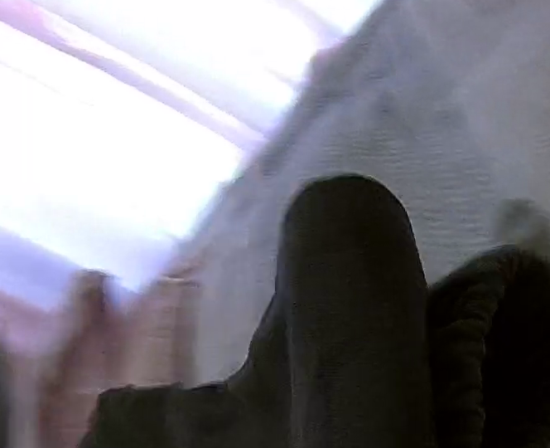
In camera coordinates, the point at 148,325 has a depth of 31.3 inches.
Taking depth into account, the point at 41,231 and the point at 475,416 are 65.1 inches apart.
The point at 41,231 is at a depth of 63.4 inches.
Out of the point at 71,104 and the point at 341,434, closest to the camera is the point at 341,434.
